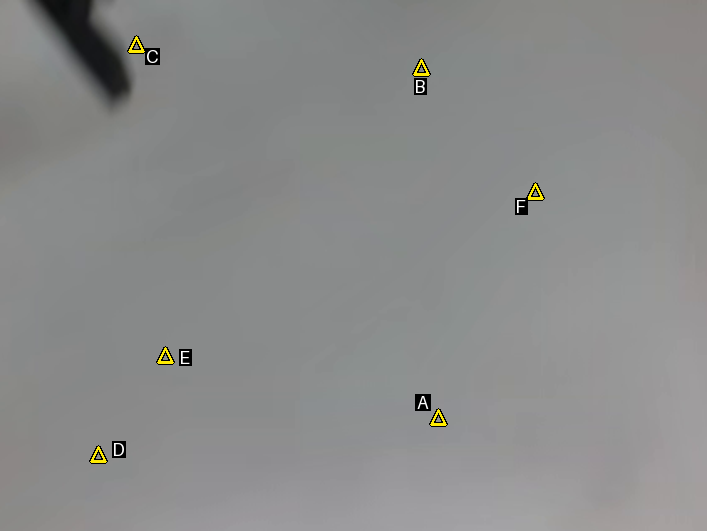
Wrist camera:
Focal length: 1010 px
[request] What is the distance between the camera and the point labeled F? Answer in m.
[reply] 0.301 m
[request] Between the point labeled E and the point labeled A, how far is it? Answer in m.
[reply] 0.081 m
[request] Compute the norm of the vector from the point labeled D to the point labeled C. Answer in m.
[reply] 0.133 m
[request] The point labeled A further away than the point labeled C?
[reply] No
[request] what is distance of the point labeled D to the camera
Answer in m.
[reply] 0.286 m
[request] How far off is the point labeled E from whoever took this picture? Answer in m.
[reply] 0.294 m
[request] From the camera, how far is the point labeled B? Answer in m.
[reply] 0.318 m
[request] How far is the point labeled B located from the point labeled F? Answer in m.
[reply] 0.054 m
